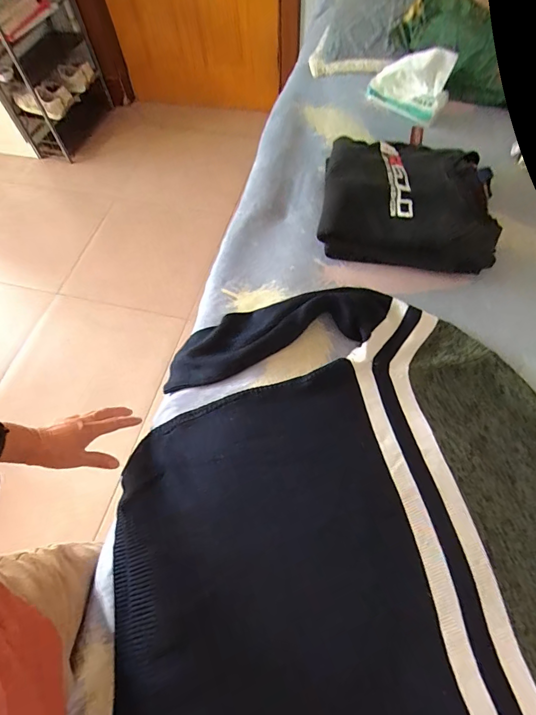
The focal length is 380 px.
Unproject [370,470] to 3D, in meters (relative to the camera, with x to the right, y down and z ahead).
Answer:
(0.142, 0.157, 0.532)

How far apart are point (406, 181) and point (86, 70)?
2.282 metres

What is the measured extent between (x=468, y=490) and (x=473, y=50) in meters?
1.057

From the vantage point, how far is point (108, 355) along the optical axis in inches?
57.01

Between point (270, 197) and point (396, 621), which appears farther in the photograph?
point (270, 197)

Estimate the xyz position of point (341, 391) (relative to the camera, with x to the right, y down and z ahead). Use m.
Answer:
(0.113, 0.052, 0.589)

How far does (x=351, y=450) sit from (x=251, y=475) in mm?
144

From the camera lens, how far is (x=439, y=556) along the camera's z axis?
1.574 ft

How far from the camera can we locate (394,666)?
43.6cm

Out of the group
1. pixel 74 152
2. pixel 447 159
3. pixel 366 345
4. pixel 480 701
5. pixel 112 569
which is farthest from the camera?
pixel 74 152

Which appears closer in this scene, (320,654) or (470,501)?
(320,654)

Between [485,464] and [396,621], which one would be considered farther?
[485,464]

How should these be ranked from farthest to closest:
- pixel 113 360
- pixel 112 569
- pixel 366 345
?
pixel 113 360
pixel 366 345
pixel 112 569

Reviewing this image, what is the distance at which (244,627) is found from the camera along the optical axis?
1.503 feet

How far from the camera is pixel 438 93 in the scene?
0.942 m

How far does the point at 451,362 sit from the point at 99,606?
2.033 ft

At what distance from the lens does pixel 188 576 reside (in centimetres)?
48.4

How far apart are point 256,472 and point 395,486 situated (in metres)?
0.191

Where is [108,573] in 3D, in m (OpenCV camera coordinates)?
(-0.212, 0.288, 0.512)

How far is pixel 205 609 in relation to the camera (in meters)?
0.465

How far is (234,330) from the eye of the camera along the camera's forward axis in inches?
26.45

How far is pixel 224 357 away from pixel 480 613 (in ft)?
1.574

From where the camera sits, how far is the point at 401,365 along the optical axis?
62.2 centimetres
